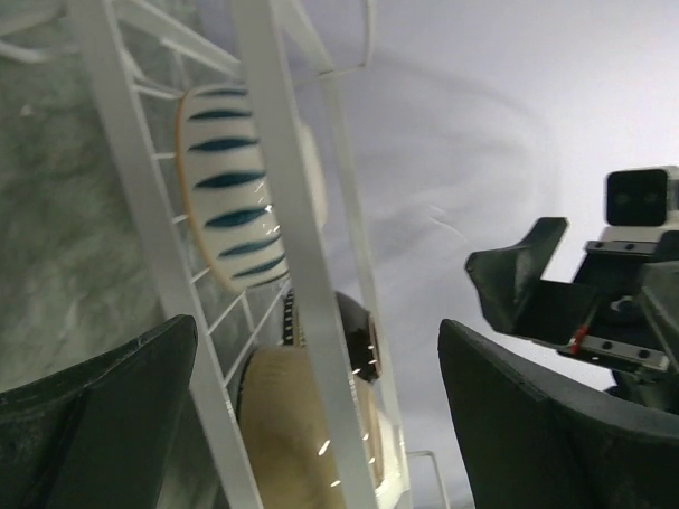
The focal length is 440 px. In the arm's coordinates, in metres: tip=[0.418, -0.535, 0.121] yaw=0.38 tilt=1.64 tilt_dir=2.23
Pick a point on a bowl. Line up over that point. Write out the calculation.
Bowl: at (220, 159)
Where the gripper would land: (61, 379)
Gap right in the image ≈ -0.045 m, after correcting for the viewing angle (in raw pixels, the point is right of the landing spot)
Gap up in the image ≈ 0.072 m
Image right, in the arm's axes = (cos(yaw), sin(yaw)) = (cos(0.38), sin(0.38)) = (0.929, 0.371)
Image up, in the arm's axes = (-sin(yaw), cos(yaw)) = (-0.371, 0.929)
Move = gap right · image right + gap up · image up = -0.045 · (0.929, 0.371) + 0.072 · (-0.371, 0.929) = (-0.069, 0.050) m
Target = tip + move = (0.418, -0.535) + (-0.069, 0.050) = (0.349, -0.485) m
Length of the move = √((-0.069)² + 0.050²) = 0.085 m
Already lined up (within 0.02 m)? 0.085 ≥ 0.02, so no
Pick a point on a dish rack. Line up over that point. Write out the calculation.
Dish rack: at (262, 21)
Where the gripper would land: (61, 379)
Gap right in the image ≈ -0.091 m, after correcting for the viewing angle (in raw pixels, the point is right of the landing spot)
Gap up in the image ≈ 0.040 m
Image right, in the arm's axes = (cos(yaw), sin(yaw)) = (cos(0.38), sin(0.38)) = (0.929, 0.371)
Image up, in the arm's axes = (-sin(yaw), cos(yaw)) = (-0.371, 0.929)
Move = gap right · image right + gap up · image up = -0.091 · (0.929, 0.371) + 0.040 · (-0.371, 0.929) = (-0.099, 0.003) m
Target = tip + move = (0.418, -0.535) + (-0.099, 0.003) = (0.319, -0.532) m
Length of the move = √((-0.099)² + 0.003²) = 0.099 m
Already lined up (within 0.02 m)? 0.099 ≥ 0.02, so no
